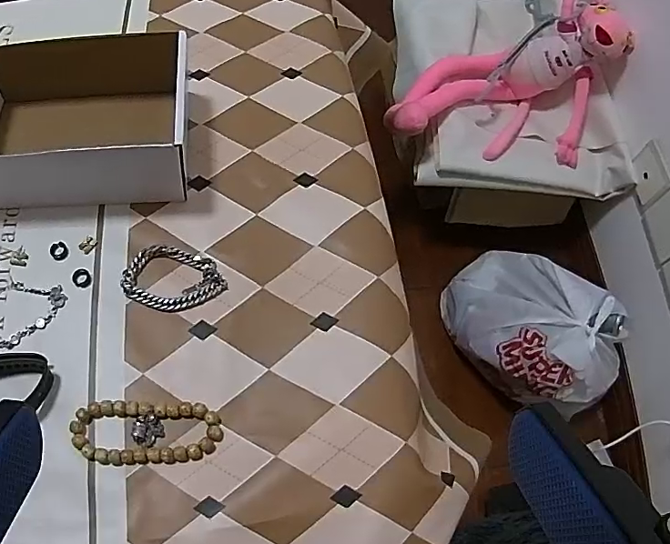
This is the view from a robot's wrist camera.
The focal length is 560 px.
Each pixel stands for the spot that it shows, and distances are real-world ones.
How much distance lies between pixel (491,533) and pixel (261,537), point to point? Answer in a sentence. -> distance from pixel (491,533) to pixel (261,537) is roughly 155 mm
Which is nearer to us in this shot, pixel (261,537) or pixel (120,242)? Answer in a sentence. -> Checking pixel (261,537) against pixel (120,242), the one with less depth is pixel (261,537).
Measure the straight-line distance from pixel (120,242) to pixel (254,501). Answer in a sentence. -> From pixel (120,242) to pixel (254,501) it is 207 mm.
